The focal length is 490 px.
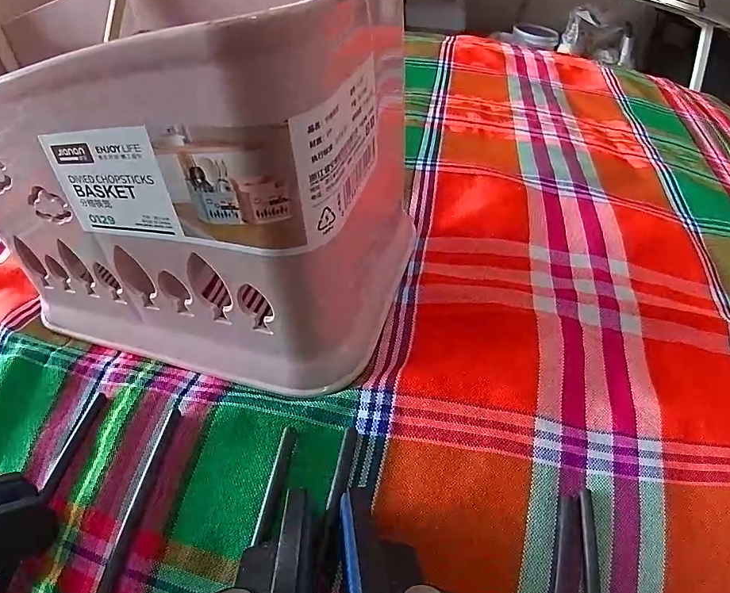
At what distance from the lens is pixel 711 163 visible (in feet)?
0.838

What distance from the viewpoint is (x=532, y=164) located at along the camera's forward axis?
23.5cm

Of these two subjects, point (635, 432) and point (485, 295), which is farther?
point (485, 295)

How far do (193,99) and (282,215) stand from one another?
0.105ft

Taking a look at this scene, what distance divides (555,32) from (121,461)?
1.431 meters

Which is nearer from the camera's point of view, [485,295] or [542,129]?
[485,295]

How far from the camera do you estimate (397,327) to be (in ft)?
0.530

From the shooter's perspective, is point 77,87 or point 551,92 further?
point 551,92

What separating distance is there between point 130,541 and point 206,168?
0.102 metres

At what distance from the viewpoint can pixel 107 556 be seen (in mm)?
109

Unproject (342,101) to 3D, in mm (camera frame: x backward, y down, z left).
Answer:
(-100, -42, 4)

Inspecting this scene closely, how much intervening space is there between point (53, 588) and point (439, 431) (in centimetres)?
12.4

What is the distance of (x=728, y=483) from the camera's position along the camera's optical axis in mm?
112

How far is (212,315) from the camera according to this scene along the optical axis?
0.456ft

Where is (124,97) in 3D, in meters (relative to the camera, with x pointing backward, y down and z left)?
(-0.086, -0.043, 0.047)

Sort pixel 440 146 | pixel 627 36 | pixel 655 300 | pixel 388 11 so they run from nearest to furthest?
pixel 388 11 < pixel 655 300 < pixel 440 146 < pixel 627 36

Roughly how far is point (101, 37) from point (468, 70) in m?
0.278

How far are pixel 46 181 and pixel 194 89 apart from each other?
66 millimetres

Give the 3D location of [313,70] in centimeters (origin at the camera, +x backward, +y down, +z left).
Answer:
(-8.6, -4.4, 0.9)

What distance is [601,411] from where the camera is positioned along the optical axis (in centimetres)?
13.4

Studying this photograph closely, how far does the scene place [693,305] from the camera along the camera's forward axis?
165mm

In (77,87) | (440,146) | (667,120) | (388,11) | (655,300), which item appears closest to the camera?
(77,87)

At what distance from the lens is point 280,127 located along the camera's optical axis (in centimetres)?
8.9
